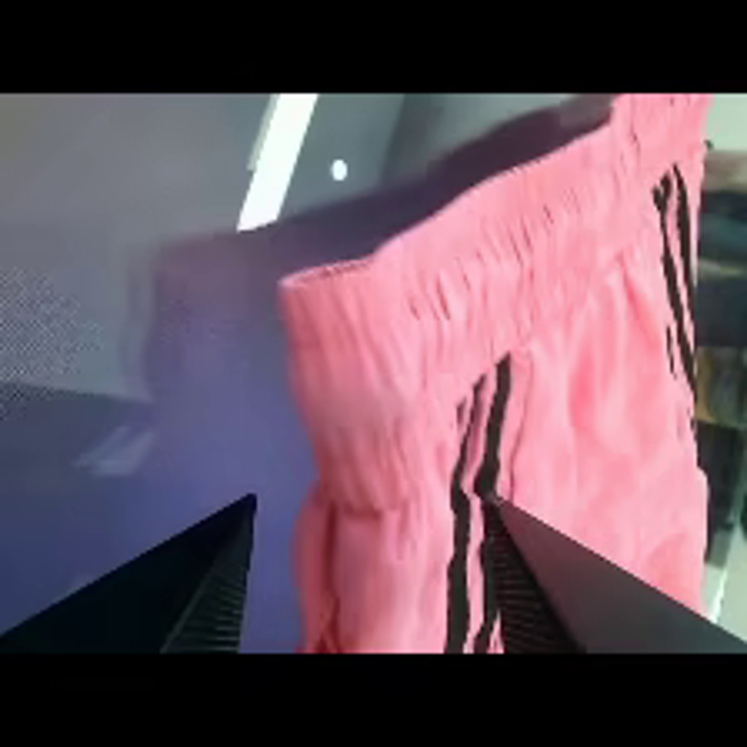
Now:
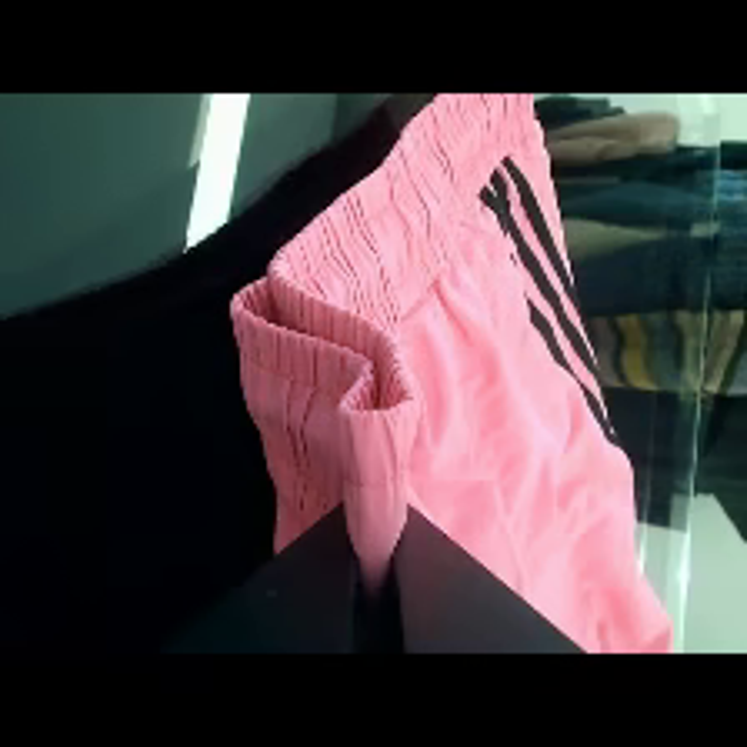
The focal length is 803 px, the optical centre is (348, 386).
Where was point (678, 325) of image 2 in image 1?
[744, 363]
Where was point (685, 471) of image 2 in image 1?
[731, 508]
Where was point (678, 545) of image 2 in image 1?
[717, 575]
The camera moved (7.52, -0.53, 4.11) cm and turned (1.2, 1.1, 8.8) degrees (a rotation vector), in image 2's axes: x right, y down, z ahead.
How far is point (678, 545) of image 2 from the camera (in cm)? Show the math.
Match in image 1: (717, 575)
Lens distortion: small
Without the rotation = (717, 575) rotated by (-1.2, -1.1, -8.8) degrees = (726, 534)
Disparity in x = 726 - 678 = 48 px
Pixels from centre = 726 - 348 = 378 px
Depth = (focal length * move right - pixels from centre * move ahead) / disparity = (803 * 7.52 - 378 * 4.11) / 48 = (6038.56 - 1553.58) / 48 = 4484.98 / 48 = 93.4 cm
